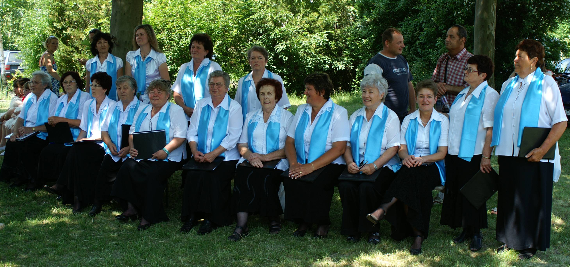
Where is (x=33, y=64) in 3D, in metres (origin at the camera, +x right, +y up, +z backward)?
(-10.45, 2.88, -18.81)

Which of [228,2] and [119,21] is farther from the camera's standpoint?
[228,2]

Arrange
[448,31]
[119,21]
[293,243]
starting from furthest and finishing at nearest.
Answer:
[119,21]
[448,31]
[293,243]

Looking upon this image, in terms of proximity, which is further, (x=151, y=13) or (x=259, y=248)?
(x=151, y=13)

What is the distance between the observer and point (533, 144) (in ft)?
11.9

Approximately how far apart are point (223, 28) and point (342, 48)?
203 inches

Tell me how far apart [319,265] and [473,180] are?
153 centimetres

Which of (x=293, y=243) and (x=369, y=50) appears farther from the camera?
(x=369, y=50)

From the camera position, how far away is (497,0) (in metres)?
10.6

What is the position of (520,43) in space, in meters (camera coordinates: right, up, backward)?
(1.93, 0.74, -3.72)

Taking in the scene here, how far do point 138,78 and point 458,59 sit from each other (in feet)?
12.9

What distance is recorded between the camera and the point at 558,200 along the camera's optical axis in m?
5.27

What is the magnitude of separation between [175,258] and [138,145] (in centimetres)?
146

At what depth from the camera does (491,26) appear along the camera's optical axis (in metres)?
7.72

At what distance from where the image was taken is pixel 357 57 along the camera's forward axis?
1805 cm

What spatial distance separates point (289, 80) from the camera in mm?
18156

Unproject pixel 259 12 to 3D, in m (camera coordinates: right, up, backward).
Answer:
(-0.96, 4.62, -17.27)

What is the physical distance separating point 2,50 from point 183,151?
18.6 meters

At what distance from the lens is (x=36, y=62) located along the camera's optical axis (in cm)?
1880

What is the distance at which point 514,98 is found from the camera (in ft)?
12.3

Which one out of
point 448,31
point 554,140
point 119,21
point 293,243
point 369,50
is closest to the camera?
point 554,140

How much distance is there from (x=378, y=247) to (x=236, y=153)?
1837 mm

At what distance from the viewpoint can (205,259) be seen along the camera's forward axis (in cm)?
389
